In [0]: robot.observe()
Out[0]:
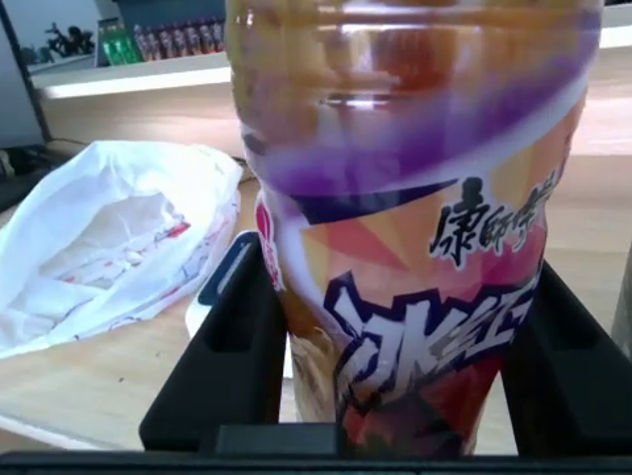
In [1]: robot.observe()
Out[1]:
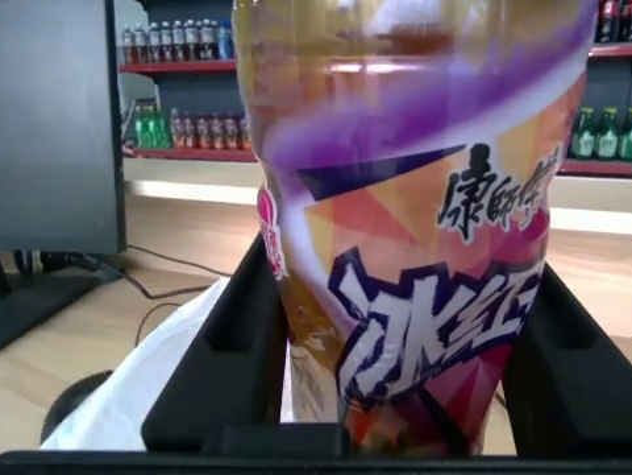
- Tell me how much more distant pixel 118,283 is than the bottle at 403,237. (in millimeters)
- 603 mm.
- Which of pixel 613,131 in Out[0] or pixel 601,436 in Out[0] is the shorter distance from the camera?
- Pixel 601,436 in Out[0].
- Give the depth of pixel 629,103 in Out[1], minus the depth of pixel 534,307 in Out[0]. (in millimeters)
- 1342 mm.
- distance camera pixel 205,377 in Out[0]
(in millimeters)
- 77 mm.
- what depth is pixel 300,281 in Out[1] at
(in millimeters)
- 78 mm.
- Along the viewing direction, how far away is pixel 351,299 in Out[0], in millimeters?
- 76 mm.
